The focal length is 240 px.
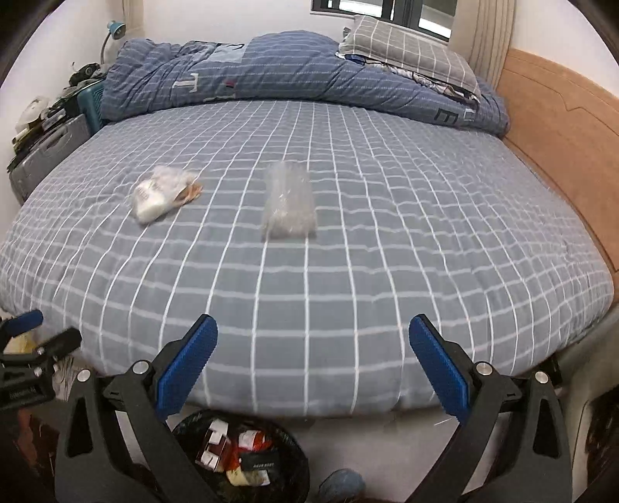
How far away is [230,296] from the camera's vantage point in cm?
22.8

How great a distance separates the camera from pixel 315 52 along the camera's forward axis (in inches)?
26.67

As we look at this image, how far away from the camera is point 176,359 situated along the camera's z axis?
0.069 m

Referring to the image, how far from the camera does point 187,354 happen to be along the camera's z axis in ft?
0.250

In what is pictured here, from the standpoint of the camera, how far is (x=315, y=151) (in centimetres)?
48.1

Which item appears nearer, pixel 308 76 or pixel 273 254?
pixel 273 254

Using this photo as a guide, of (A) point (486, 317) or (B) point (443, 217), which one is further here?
(B) point (443, 217)

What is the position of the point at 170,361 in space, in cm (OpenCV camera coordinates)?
(-5.1, 3.9, 6.7)

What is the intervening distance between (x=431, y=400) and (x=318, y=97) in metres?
0.975

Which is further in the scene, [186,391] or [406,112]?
[406,112]

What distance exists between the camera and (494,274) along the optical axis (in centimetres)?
28.2

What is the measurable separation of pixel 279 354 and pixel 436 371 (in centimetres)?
15.8

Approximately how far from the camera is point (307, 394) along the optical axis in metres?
0.199

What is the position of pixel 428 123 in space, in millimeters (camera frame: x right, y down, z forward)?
(480, -545, 823)

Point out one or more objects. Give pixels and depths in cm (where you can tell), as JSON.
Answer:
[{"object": "flat clear plastic bag", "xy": [289, 201]}, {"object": "grey white-checked bed", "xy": [348, 271], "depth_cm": 26.9}]

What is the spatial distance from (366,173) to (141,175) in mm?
462

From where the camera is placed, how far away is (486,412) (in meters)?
0.042

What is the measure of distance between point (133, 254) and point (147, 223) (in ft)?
0.206
